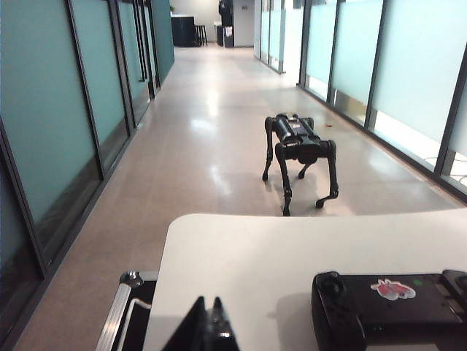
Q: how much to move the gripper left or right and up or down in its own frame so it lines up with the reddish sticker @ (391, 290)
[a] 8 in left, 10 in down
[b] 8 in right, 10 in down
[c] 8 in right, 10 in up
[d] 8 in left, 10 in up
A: b
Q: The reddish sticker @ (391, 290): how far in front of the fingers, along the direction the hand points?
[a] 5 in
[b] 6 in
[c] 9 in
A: c
